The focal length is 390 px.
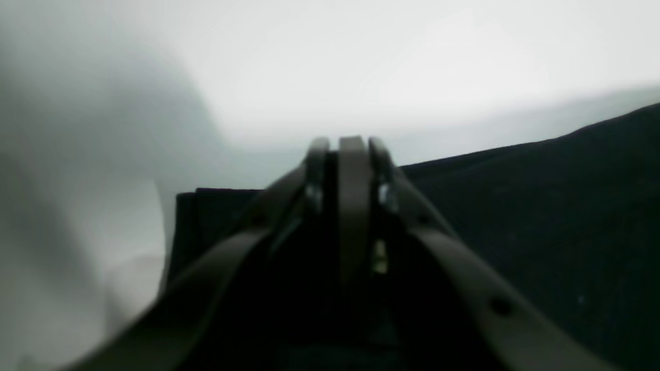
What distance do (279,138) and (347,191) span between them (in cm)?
12.3

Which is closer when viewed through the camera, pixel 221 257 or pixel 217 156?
pixel 221 257

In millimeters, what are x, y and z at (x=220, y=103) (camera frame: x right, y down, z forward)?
(-63, -47, 221)

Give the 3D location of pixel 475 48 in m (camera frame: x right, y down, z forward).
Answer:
(0.080, -0.076, 0.206)

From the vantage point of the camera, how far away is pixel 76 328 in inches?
8.75

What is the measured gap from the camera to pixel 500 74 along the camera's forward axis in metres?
0.204

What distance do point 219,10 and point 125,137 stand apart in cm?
9.2

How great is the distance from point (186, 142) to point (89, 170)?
58 millimetres

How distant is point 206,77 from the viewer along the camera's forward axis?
0.729 feet

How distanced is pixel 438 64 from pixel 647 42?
11.3 centimetres

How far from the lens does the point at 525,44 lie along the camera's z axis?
0.204 meters

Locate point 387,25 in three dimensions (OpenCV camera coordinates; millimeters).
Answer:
(33, -91, 212)

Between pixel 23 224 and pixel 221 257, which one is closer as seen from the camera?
pixel 221 257

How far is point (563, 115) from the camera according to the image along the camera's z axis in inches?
7.85

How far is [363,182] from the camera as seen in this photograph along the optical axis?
0.338 ft

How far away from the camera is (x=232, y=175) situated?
0.717 feet

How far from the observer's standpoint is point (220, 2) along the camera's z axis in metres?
0.223

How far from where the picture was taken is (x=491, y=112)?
20.3cm

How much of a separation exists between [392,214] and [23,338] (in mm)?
242
